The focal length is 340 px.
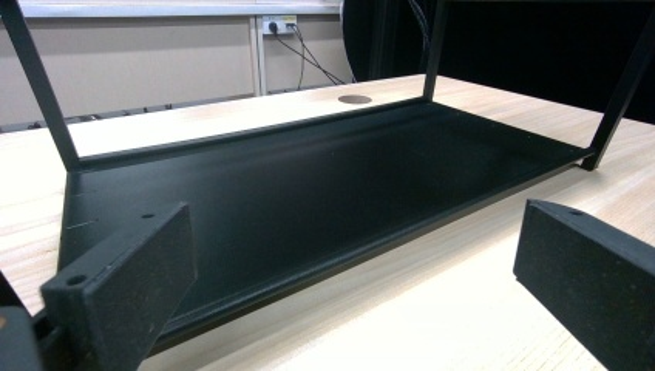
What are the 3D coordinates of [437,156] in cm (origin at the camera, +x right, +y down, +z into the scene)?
(8.7, -2.3, 26.5)

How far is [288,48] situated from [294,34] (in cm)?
6.4

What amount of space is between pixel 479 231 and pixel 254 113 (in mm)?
272

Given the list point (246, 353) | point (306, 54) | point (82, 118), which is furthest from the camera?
point (306, 54)

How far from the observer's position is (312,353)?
12.5 cm

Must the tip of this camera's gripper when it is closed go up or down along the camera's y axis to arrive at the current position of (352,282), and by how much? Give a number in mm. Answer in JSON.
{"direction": "down", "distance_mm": 37}

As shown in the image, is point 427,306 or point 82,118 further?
point 82,118

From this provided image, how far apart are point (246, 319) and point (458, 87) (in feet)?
1.585

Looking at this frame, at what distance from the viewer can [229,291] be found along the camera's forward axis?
14.0 centimetres

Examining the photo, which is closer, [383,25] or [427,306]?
[427,306]

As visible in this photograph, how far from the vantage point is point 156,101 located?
131.4 centimetres

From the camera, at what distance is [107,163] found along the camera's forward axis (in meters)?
0.243

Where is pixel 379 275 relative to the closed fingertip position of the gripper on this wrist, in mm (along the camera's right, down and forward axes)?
(15, 36, 47)

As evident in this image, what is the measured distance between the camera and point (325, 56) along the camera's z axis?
1593 mm

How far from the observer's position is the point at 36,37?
42.11 inches

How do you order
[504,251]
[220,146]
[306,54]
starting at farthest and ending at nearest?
1. [306,54]
2. [220,146]
3. [504,251]

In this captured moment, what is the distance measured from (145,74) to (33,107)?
14.80 inches

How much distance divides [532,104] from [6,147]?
569mm

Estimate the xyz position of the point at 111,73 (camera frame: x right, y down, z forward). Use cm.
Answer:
(-78.1, -40.7, 120.5)

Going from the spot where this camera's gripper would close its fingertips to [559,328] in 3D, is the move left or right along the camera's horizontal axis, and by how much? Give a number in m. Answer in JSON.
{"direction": "right", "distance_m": 0.085}

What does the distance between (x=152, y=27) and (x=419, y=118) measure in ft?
4.022

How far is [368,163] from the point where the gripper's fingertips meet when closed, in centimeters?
14.3

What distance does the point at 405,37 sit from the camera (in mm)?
1305

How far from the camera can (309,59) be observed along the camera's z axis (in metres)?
1.560

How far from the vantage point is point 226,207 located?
197 millimetres

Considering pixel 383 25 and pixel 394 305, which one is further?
pixel 383 25

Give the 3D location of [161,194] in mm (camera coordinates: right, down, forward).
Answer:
(-104, 5, 209)
